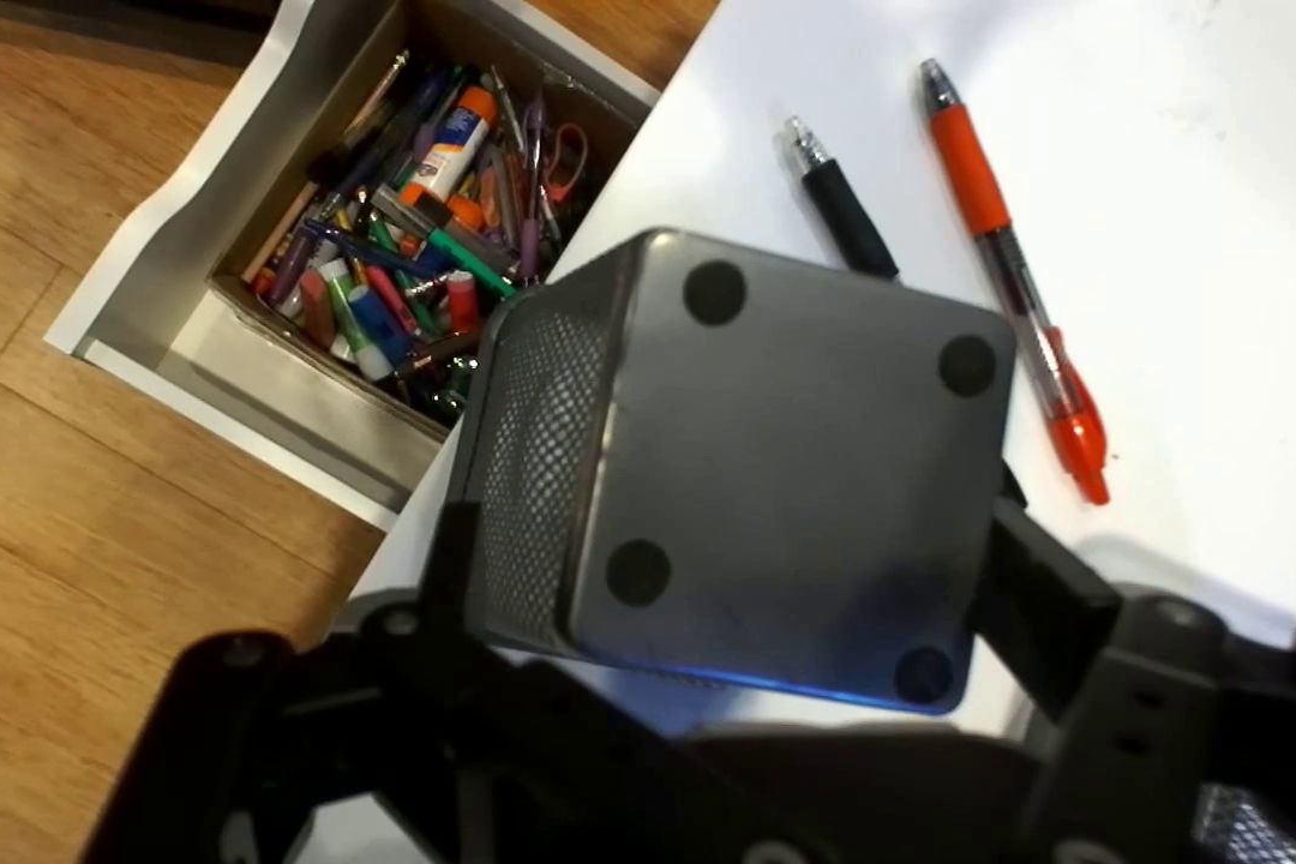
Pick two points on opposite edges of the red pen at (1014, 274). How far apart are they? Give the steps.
Physical size ≈ 14.4 cm
Opposite edges: (929, 60), (1105, 503)
Size in pixels = sqrt((1105 - 929)^2 + (503 - 60)^2) = 477 px
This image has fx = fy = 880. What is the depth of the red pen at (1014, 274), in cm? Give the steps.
Depth = focal length * physical size / size in pixels = 880 * 14.4 / 477 = 26.6 cm
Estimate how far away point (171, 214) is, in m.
0.52
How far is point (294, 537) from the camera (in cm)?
100.7
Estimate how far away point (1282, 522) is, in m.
0.28
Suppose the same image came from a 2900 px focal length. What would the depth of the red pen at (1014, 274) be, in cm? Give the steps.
Depth = focal length * physical size / size in pixels = 2900 * 14.4 / 477 = 87.5 cm
